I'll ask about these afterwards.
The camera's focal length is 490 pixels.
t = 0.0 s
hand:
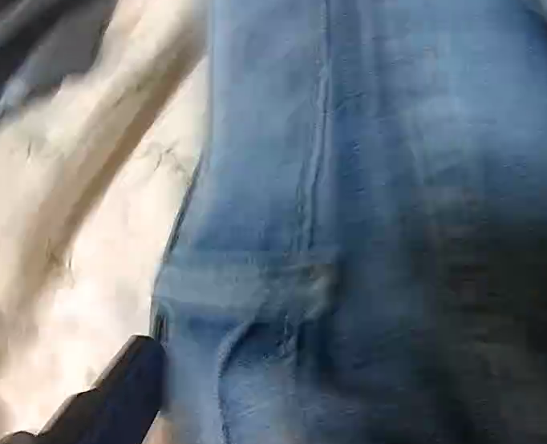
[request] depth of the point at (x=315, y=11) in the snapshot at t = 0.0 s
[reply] 111 mm.
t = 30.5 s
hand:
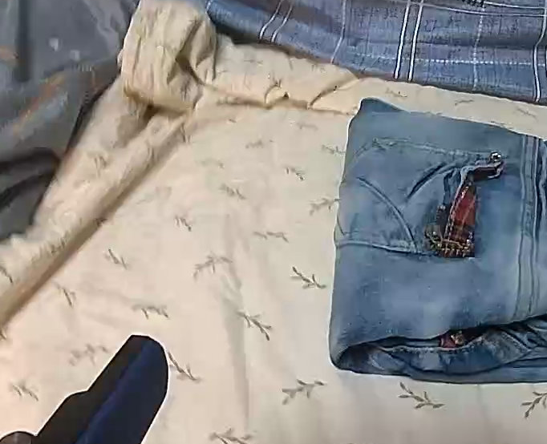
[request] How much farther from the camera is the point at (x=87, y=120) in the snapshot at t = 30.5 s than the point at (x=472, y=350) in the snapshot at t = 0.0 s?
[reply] 325 mm.
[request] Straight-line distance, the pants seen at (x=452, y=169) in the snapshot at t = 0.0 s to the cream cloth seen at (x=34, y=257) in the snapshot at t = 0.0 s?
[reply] 144 mm.
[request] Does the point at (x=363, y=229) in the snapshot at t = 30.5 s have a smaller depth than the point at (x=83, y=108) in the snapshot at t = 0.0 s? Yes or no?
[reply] No.
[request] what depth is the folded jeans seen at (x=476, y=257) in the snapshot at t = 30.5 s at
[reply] 258 mm.
